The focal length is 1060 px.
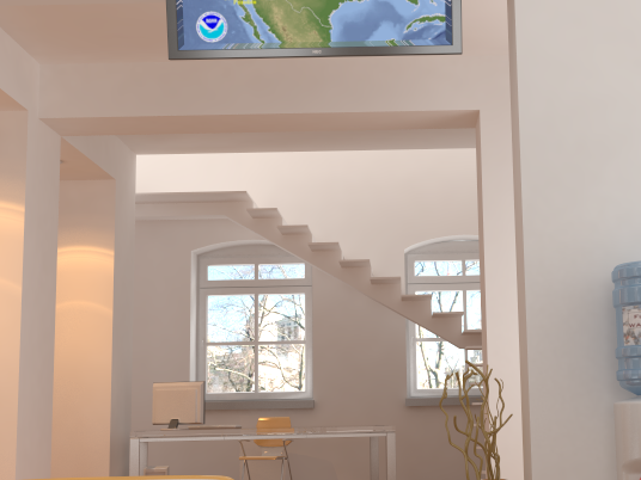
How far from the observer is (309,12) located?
502 centimetres

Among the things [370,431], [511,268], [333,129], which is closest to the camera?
[511,268]

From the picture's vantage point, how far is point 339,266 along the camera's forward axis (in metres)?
10.7

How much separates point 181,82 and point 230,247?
14.3ft

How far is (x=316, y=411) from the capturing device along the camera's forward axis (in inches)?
440

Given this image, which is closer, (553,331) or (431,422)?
(553,331)

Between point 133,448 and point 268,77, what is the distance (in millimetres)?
3384

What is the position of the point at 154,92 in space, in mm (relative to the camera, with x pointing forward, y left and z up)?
(7715, 1177, 1056)

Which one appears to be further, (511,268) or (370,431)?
(370,431)

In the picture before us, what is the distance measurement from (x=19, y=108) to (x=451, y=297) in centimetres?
711

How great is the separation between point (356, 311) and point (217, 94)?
420cm

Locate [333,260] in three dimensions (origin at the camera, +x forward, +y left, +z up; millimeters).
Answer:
(10739, -132, -212)

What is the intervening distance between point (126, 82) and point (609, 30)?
3898 mm

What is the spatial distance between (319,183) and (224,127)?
3.66 metres

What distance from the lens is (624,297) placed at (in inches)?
175

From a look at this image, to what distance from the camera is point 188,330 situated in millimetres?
11422

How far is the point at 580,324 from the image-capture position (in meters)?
4.80

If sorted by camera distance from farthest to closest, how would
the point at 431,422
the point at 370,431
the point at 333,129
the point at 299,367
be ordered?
the point at 299,367 → the point at 431,422 → the point at 370,431 → the point at 333,129

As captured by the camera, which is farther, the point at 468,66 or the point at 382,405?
the point at 382,405

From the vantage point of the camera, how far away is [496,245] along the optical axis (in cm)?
734

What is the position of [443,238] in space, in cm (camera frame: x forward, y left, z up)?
(1145, -133, 2)

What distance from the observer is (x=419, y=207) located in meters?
11.4

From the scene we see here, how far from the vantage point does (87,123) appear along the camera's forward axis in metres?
7.89
